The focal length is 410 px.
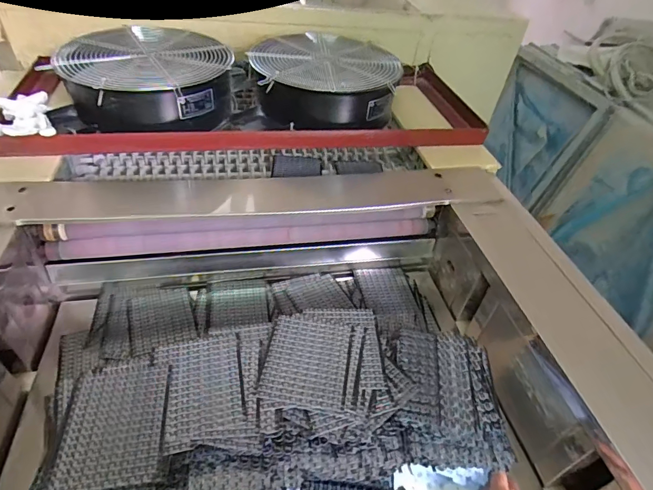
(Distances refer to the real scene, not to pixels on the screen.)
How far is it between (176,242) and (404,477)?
494 mm

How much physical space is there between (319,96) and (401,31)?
403 mm

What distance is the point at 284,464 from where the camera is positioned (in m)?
0.441

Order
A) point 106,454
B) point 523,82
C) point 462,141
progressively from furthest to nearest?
point 523,82
point 462,141
point 106,454

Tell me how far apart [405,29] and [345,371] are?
0.910 metres

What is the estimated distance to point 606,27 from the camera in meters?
1.972

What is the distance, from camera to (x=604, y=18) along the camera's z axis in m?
2.043

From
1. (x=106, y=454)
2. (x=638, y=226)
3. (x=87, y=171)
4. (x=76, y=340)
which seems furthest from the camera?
(x=638, y=226)

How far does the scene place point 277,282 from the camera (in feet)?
2.501

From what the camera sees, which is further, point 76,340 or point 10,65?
point 10,65

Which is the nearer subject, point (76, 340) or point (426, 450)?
point (426, 450)

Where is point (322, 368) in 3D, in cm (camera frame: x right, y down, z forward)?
(-0.5, 14.8, 48.9)

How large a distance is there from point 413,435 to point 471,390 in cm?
9.6

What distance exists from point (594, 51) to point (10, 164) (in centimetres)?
201.3

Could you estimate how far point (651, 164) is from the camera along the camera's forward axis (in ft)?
4.661

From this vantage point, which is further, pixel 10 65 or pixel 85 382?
pixel 10 65

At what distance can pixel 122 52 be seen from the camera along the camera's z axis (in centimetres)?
77.0

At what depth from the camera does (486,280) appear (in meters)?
0.655

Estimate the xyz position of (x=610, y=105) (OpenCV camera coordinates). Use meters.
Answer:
(1.115, -0.548, 1.606)

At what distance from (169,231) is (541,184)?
5.879 ft

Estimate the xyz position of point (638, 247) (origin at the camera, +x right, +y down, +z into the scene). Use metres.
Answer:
(1.123, 0.009, 1.471)

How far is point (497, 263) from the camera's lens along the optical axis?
634 mm

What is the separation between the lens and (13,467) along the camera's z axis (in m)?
0.520
